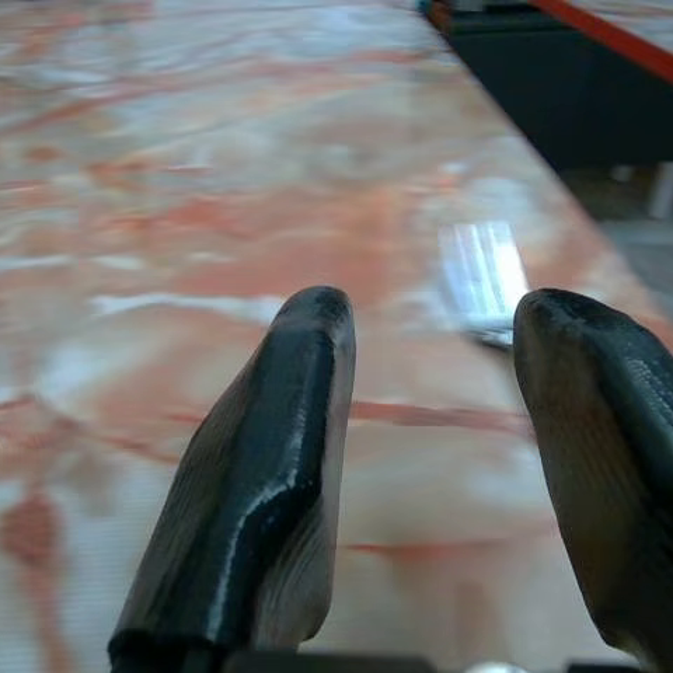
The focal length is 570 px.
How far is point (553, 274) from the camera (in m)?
0.20
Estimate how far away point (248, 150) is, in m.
0.31
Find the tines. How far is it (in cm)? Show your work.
Location: (487, 274)
Edge pixels: (449, 293), (523, 274)
Apparent size = sqrt((523 - 449)^2 + (293 - 274)^2) = 76 px
True size ≈ 2.9 cm
Distance from the camera = focal length * true size / apparent size = 570 * 2.9 / 76 = 21.8 cm
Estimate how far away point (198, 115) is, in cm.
36.2
